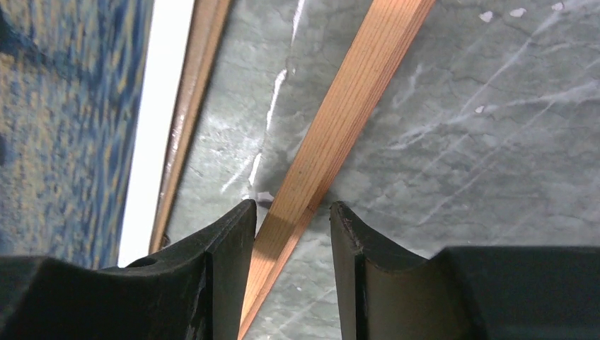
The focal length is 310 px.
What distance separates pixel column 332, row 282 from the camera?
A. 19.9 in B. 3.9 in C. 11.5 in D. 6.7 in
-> D
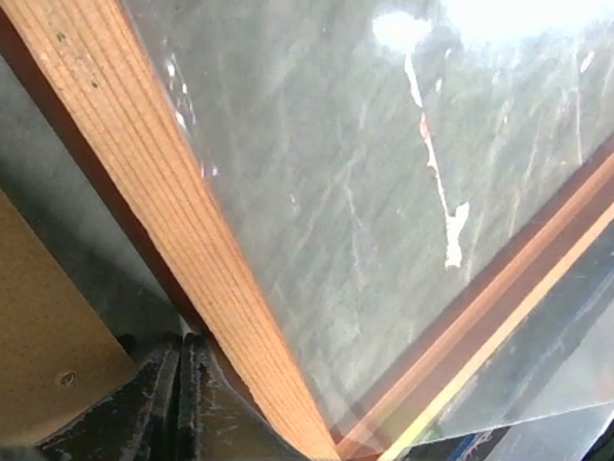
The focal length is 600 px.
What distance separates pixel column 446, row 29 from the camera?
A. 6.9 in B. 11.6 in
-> A
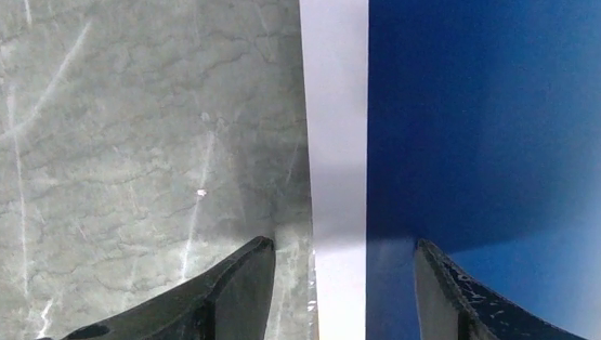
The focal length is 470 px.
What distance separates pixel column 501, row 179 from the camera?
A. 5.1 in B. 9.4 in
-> A
